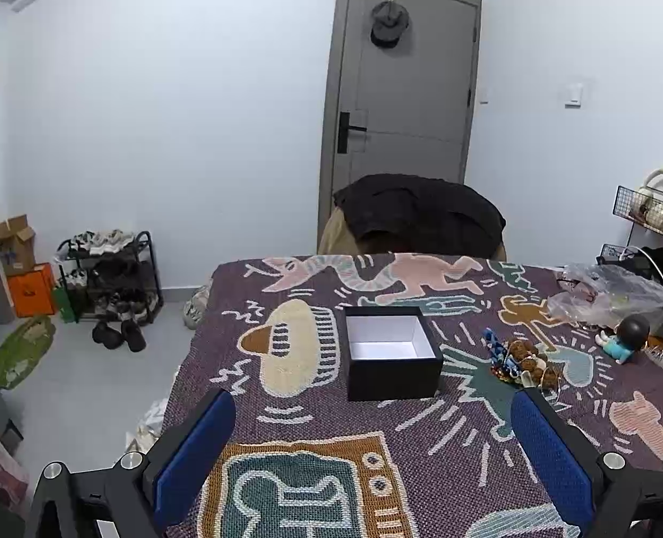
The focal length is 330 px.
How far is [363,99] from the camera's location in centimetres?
165.2

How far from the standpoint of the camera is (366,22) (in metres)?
1.452

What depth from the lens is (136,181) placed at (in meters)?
1.636

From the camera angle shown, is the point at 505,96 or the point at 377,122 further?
the point at 377,122

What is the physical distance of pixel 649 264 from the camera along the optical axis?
19.21 inches

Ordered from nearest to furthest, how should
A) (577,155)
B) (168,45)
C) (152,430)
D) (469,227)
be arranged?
1. (152,430)
2. (469,227)
3. (577,155)
4. (168,45)

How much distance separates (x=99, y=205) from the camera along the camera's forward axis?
163.7 centimetres

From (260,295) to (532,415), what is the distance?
527 mm

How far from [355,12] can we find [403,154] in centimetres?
91.4

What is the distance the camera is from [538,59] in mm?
1092

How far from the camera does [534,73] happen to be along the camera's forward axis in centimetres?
114.2

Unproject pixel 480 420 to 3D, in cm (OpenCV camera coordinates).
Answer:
(16.3, 16.9, 31.4)

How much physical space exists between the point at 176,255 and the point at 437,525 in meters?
1.968

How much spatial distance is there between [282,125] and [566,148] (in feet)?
4.561

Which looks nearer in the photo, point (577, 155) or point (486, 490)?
point (486, 490)

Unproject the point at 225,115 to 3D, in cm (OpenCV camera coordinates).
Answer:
(-59.1, -83.4, 159.2)

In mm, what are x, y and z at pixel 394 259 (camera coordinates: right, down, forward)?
(129, -20, 667)

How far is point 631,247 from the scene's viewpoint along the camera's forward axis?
737 millimetres

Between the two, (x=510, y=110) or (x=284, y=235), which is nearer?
(x=510, y=110)

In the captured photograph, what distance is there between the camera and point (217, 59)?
145.3 cm

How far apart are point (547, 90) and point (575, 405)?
1404 mm

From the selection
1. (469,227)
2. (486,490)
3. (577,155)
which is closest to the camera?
(486,490)

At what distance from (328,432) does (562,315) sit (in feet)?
1.561
